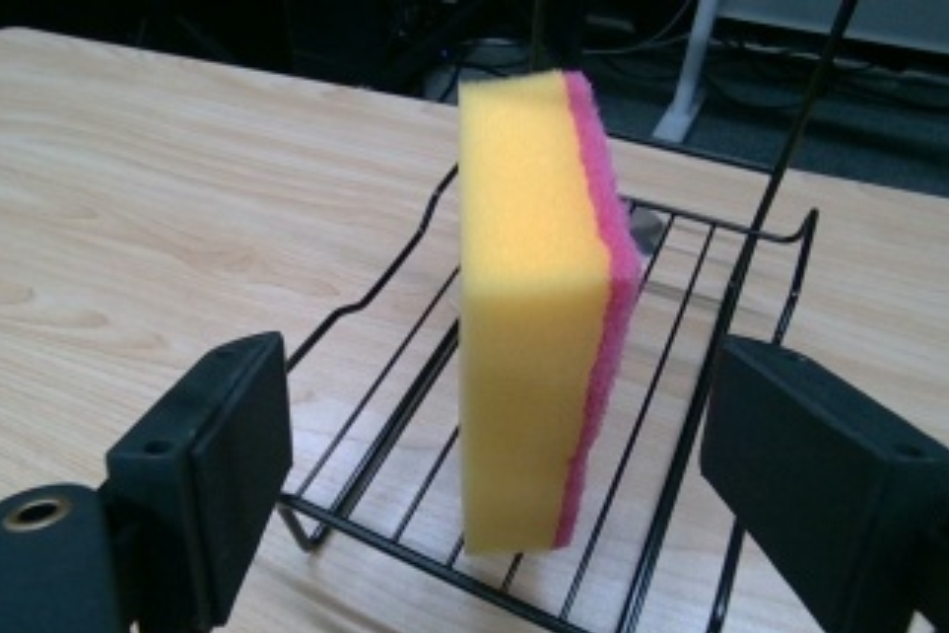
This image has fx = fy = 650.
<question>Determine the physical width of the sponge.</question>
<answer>2.9cm</answer>
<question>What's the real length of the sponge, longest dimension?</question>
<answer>11.9cm</answer>
